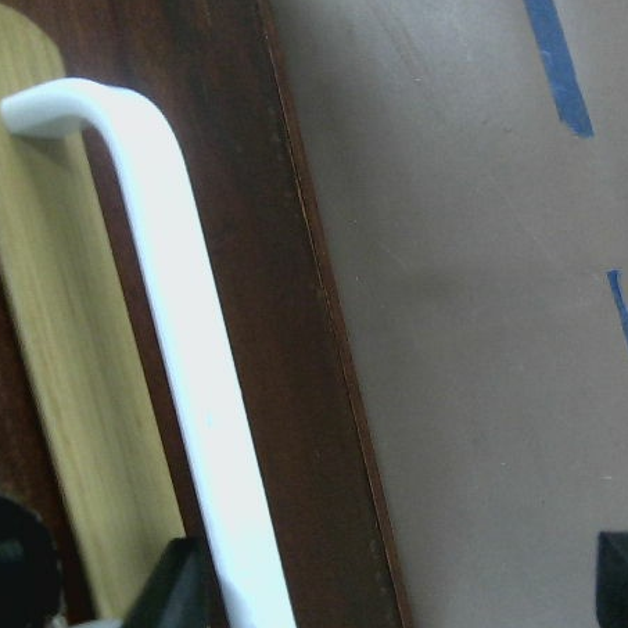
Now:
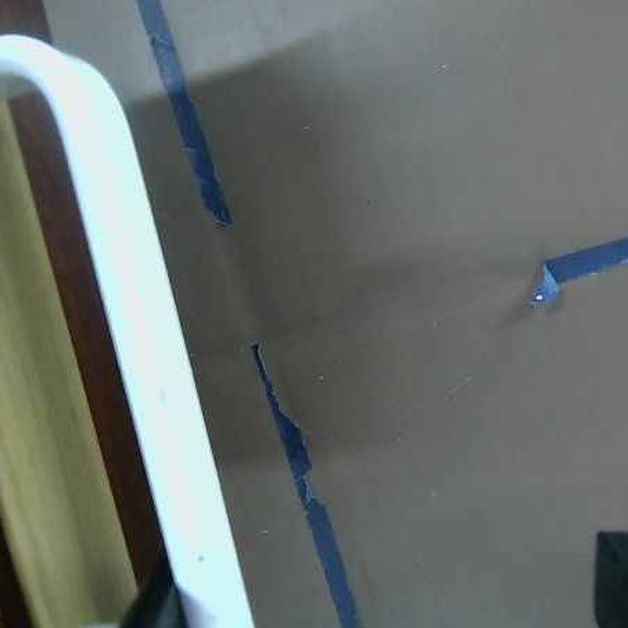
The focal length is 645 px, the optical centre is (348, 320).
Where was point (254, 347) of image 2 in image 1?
[611, 274]
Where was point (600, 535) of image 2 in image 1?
on the gripper
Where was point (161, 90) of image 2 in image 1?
out of view
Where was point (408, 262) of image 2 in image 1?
out of view
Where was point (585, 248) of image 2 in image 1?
out of view
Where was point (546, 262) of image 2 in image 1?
out of view
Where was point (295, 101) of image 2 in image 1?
out of view
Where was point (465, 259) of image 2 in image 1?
out of view
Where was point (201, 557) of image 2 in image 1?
moved
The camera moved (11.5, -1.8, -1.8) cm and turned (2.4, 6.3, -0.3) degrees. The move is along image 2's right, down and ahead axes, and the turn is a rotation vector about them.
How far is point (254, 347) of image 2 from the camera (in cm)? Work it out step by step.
Match in image 1: (611, 274)
Lens distortion: small
Without the rotation = (611, 274) rotated by (-2.4, -6.3, 0.3) degrees = (531, 303)
Disparity in x = 531 - 254 = 277 px
Pixels from centre = 531 - 348 = 183 px
Depth = (focal length * move right - pixels from centre * move ahead) / disparity = (645 * 11.5 - 183 * (-1.8)) / 277 = (7417.5 - (-329.4)) / 277 = 7746.9 / 277 = 28.0 cm
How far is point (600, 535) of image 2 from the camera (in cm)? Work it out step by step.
Match in image 1: it moves with the camera, so can't triangulate
Depth ≈ 14.4 cm
